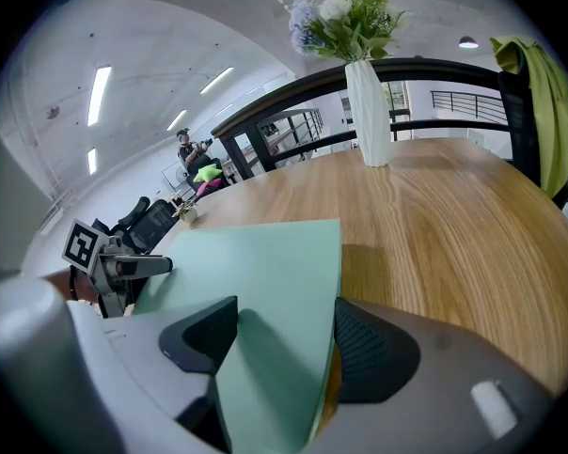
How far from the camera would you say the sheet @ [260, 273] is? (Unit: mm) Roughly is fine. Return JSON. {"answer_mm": 107}
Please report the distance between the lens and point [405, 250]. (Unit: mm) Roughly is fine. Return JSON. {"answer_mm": 122}
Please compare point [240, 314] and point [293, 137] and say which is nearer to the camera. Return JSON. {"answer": "point [240, 314]"}
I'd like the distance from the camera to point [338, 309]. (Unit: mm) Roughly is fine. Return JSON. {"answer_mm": 73}
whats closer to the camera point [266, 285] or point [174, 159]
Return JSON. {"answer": "point [266, 285]"}
